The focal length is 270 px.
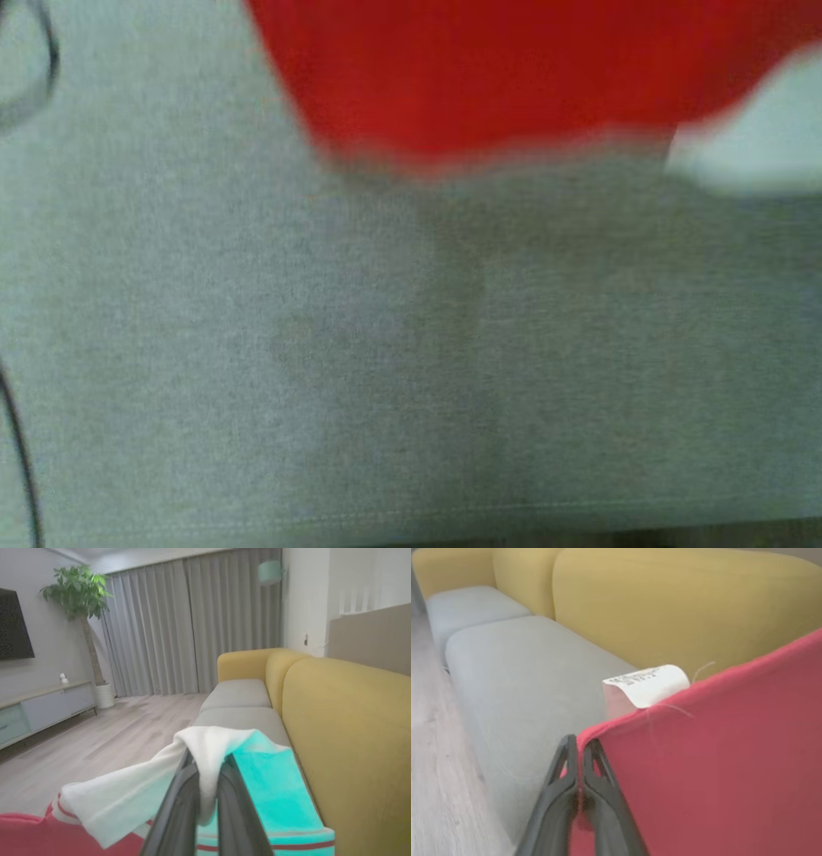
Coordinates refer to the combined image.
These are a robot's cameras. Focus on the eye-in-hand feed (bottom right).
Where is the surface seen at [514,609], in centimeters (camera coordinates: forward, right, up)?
(159.2, -62.3, 57.3)

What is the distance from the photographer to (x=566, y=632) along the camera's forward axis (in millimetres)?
1215

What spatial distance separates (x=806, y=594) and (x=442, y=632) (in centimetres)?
153.6

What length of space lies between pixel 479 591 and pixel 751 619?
2094mm

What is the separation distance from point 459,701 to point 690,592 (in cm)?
83.6

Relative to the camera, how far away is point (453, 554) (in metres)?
2.099

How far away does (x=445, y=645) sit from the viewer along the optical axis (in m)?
1.350

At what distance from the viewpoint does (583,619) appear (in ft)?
4.130

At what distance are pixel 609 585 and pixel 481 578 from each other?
5.972ft

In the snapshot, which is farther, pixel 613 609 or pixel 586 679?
pixel 613 609

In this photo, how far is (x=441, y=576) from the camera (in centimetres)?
210.6

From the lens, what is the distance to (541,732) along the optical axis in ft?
2.025

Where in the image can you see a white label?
(647,685)

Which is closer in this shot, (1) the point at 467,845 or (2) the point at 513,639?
(1) the point at 467,845

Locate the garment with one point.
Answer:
(748, 794)

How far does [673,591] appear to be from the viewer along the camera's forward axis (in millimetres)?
807

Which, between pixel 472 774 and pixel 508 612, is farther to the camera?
pixel 508 612

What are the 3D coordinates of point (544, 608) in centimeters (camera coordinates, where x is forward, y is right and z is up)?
(156.7, -42.8, 55.6)

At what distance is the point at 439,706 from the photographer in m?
1.327
